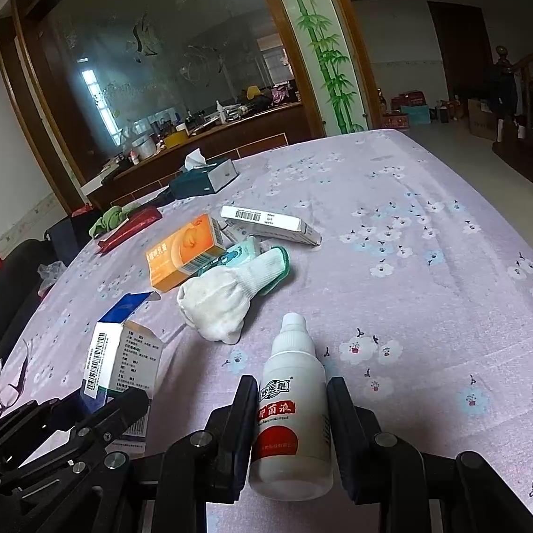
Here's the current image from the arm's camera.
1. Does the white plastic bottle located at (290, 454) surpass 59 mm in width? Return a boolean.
False
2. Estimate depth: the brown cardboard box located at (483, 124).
~2248 mm.
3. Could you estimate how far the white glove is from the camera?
~230 mm.
